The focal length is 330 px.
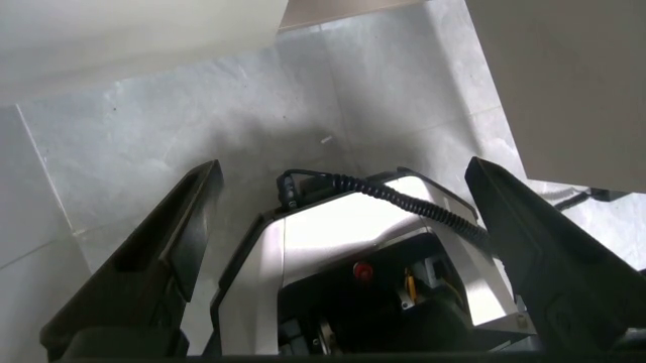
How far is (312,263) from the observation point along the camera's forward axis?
462 mm

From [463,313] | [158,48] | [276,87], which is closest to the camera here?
[158,48]

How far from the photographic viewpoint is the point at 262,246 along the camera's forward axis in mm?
434

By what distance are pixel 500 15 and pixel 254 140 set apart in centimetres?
48.3

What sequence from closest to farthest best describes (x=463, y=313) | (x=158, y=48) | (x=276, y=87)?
(x=158, y=48)
(x=463, y=313)
(x=276, y=87)

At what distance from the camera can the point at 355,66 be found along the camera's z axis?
657 mm

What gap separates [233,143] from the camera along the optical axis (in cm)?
63.2

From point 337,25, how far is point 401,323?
1.770ft

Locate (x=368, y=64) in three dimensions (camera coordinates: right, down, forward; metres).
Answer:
(0.096, -0.241, 0.662)

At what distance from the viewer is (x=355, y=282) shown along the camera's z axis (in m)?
0.488

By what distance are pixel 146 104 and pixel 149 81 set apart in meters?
0.040

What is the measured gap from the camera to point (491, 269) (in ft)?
1.625

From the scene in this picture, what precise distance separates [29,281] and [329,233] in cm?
45.8

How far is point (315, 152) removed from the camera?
0.677 meters

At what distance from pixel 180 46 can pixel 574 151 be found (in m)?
0.628

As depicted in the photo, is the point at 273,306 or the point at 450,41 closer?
the point at 273,306

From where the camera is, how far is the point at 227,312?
0.452m

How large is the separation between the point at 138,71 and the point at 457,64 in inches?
24.33

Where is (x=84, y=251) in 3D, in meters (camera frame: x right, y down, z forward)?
(-0.443, 0.128, 0.609)

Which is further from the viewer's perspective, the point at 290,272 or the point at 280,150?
the point at 280,150

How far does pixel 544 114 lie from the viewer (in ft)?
1.855

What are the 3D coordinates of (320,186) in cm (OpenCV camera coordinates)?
(-0.1, 0.3, 48.6)

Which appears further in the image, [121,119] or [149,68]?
[121,119]
